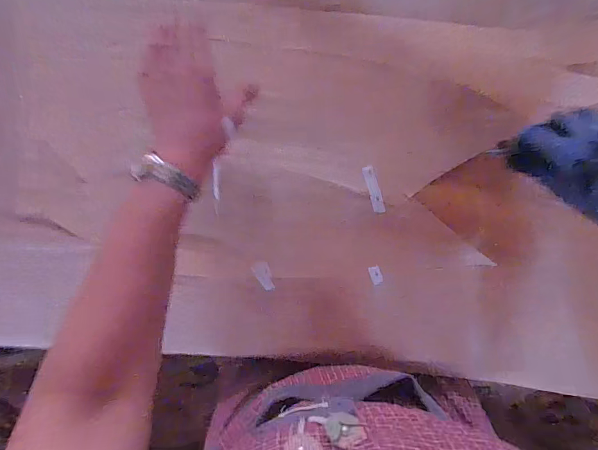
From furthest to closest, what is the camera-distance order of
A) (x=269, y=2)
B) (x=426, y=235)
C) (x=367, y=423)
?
(x=426, y=235)
(x=269, y=2)
(x=367, y=423)

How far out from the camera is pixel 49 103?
48.6 centimetres

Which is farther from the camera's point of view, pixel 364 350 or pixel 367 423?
pixel 364 350

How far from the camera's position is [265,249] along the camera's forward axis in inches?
18.96

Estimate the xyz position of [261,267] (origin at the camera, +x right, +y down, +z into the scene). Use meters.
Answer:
(-0.048, 0.054, 0.483)

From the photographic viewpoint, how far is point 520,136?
377 millimetres

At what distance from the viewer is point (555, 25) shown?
0.47 m

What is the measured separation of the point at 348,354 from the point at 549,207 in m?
0.30

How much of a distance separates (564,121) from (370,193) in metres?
0.20

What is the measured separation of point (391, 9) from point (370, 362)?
0.43m

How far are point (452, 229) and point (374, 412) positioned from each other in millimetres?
272

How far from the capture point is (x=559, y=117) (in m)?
0.36

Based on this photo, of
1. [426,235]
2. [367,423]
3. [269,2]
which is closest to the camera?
[367,423]

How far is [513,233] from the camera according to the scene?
1.516 feet

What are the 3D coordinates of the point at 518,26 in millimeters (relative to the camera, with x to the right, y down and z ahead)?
(274, -248, 467)

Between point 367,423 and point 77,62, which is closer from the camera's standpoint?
point 367,423

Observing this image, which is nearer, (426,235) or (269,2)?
(269,2)

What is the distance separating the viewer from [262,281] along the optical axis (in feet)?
1.59

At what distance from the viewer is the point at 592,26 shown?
477 millimetres

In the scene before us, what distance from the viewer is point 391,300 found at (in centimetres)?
48.7

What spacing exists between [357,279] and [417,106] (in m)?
0.23

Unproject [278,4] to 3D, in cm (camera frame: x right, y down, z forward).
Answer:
(-2.3, -25.3, 42.9)

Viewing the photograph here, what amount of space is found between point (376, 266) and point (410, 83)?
8.91 inches
